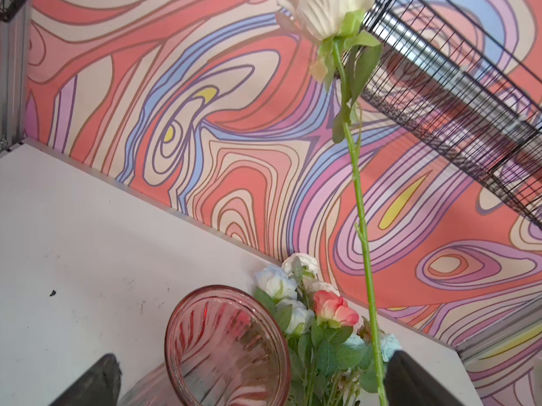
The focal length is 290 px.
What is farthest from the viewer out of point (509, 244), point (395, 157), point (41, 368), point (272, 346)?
point (509, 244)

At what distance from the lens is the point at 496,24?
465 mm

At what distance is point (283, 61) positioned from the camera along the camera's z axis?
1.583 ft

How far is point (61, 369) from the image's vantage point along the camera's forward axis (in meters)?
0.306

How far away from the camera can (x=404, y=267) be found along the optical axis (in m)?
0.704

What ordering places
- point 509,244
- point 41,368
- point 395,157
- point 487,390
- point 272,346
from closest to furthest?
point 272,346
point 41,368
point 395,157
point 509,244
point 487,390

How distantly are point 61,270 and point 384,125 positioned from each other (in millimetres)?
569

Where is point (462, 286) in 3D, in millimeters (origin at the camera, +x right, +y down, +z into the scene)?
(466, 193, 733)

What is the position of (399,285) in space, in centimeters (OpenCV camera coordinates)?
(31.5, 19.3, 73.2)

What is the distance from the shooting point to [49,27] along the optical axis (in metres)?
0.446

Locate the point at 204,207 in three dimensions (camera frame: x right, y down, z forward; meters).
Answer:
(-0.147, 0.009, 0.616)

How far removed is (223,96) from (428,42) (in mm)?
319

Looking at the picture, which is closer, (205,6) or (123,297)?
(123,297)

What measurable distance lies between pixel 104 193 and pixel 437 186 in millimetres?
654

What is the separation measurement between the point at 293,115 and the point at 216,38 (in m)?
0.176

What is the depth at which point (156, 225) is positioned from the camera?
0.534 metres

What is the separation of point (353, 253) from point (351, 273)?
5.8 centimetres

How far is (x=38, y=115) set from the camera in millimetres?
515

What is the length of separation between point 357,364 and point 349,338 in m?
0.037

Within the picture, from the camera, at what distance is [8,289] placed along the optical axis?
32.9cm

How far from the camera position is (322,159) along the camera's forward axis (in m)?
0.570

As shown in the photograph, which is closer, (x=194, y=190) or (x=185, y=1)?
(x=185, y=1)

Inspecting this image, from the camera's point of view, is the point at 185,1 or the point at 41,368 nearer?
the point at 41,368
